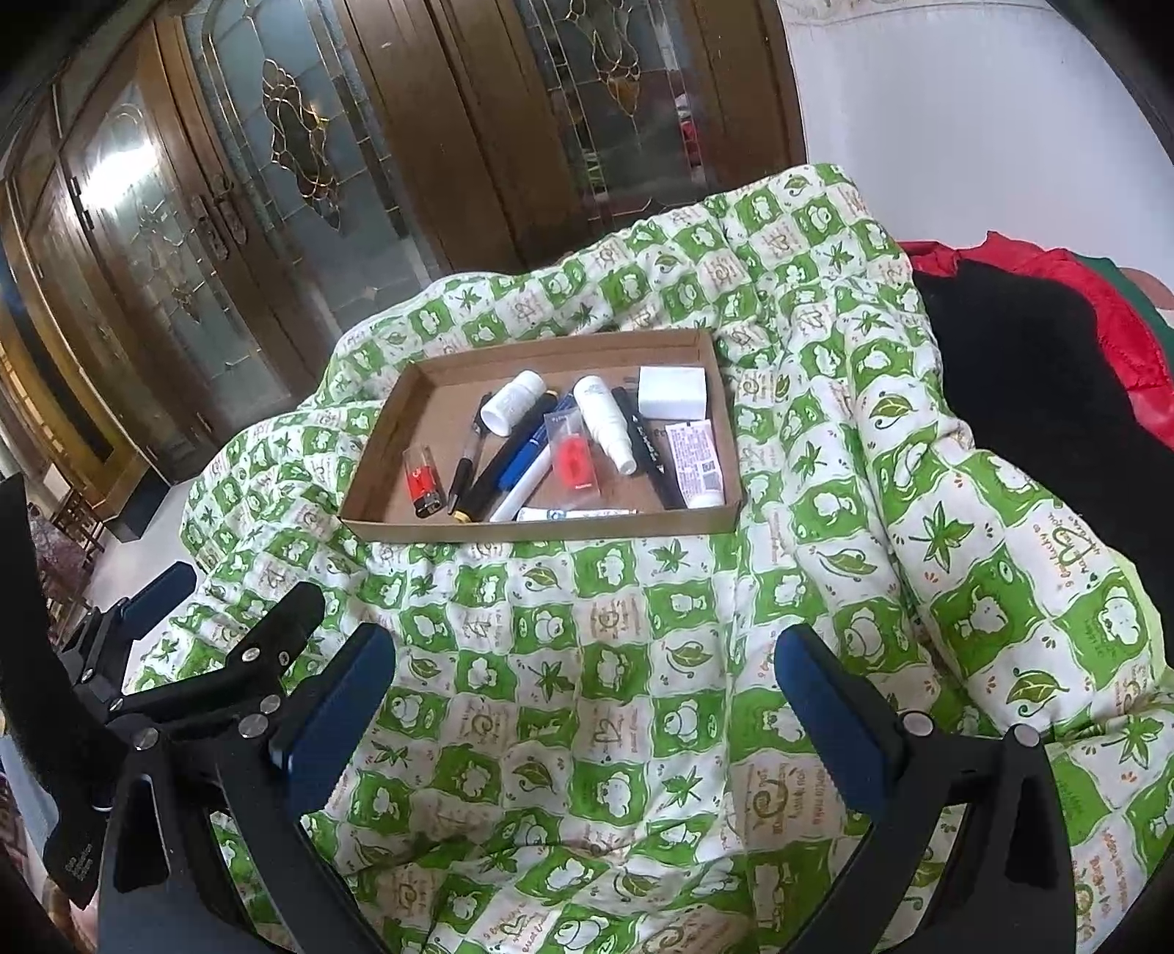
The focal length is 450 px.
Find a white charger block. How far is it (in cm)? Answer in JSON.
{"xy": [672, 391], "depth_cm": 36.0}
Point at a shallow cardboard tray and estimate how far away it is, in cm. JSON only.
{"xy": [434, 401], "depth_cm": 45.2}
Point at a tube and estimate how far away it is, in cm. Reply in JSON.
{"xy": [694, 463], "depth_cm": 33.2}
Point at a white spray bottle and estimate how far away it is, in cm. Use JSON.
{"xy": [606, 423], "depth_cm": 34.5}
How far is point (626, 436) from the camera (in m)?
0.34
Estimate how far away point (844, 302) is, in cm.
25.0
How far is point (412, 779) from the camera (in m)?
0.21
